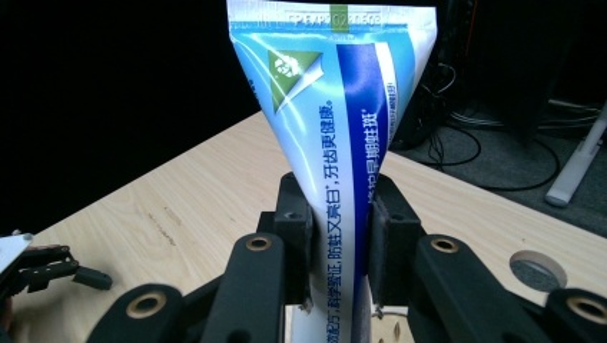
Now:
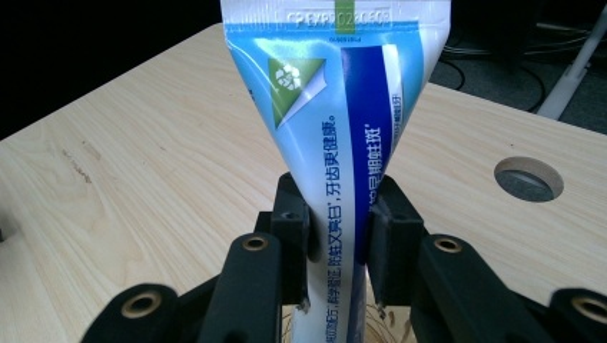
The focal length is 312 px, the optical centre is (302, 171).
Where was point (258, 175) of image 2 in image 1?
hidden
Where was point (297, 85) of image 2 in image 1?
moved
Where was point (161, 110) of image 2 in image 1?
[228, 184]
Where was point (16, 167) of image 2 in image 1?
[111, 226]
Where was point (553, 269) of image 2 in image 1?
out of view
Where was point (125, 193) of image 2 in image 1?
[204, 257]
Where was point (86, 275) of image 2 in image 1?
hidden
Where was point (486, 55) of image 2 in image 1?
[500, 126]
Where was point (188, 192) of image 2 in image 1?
hidden
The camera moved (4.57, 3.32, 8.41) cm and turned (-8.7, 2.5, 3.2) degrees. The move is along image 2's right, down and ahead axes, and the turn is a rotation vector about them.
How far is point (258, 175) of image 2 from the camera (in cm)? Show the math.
In image 1: hidden, so can't triangulate
Estimated depth ≈ 30.8 cm
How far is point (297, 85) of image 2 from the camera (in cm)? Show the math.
In image 1: it moved, so can't triangulate
Estimated depth ≈ 7.2 cm
